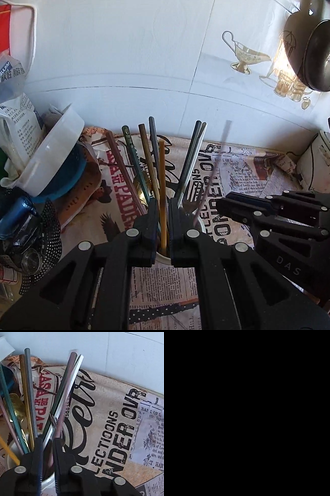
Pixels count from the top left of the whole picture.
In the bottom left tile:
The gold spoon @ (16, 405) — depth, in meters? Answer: Around 0.180 m.
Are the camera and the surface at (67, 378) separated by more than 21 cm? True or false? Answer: false
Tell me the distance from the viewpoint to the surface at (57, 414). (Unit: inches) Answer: The surface at (57, 414) sits about 7.0 in away.
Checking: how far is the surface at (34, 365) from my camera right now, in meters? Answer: Somewhere near 0.351 m.
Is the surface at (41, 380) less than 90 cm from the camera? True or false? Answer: true
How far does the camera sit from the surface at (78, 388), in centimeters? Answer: Somewhere near 37.3 cm.
